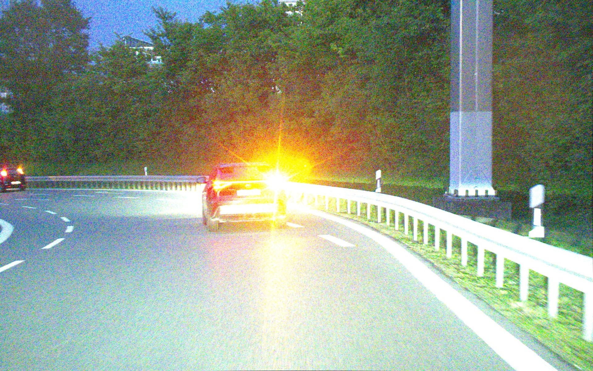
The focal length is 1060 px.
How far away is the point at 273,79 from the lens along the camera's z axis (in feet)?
177

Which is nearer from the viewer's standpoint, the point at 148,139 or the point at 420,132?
the point at 420,132

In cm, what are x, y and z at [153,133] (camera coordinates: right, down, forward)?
(-843, -290, 6337)

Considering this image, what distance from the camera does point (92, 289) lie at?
43.7 ft

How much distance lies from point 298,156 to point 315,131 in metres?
1.52

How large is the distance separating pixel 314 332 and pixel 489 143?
15298mm

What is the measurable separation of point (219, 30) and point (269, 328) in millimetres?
48391

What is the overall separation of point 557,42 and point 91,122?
49614 mm

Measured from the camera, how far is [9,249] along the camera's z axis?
2087cm

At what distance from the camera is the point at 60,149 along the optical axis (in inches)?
2836

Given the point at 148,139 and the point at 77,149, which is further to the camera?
the point at 77,149

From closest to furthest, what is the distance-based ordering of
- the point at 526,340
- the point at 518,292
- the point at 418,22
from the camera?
the point at 526,340, the point at 518,292, the point at 418,22

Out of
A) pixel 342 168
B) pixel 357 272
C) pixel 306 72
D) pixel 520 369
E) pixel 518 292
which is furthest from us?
pixel 306 72

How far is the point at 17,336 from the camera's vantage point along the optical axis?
31.5 ft

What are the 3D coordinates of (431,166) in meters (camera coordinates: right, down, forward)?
(4.41, -0.49, 33.94)

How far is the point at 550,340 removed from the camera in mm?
9300

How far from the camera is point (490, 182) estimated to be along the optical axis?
2438 centimetres

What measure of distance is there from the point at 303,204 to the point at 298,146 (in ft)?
46.7

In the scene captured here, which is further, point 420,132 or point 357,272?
point 420,132

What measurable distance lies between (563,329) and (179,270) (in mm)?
7176

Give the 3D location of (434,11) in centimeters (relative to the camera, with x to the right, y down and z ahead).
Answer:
(451, -546, 3420)

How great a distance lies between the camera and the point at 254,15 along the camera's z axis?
5409cm

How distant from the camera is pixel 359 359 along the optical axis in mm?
8375
